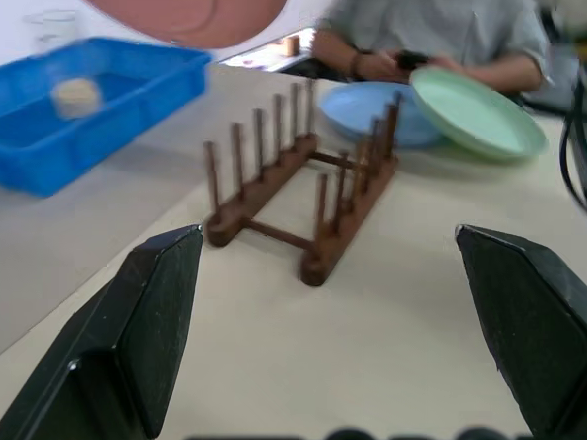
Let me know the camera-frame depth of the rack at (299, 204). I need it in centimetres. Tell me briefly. The rack at (299, 204) is at a depth of 40.6 centimetres.
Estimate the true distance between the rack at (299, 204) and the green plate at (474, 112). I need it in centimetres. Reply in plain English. Straight-line distance, the rack at (299, 204) to the green plate at (474, 112): 33.5 centimetres.
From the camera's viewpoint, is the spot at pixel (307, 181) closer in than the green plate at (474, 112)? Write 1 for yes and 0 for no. 1
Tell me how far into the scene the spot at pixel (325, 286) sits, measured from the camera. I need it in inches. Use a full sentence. From the lens, the spot at pixel (325, 286) is about 12.6 inches away.
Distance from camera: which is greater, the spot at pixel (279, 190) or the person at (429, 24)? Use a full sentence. Comparing how far the spot at pixel (279, 190) and the person at (429, 24) are from the camera, the farther is the person at (429, 24).
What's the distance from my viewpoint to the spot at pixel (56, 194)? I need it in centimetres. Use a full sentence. Along the camera's viewing axis, the spot at pixel (56, 194) is 42.8 centimetres out.
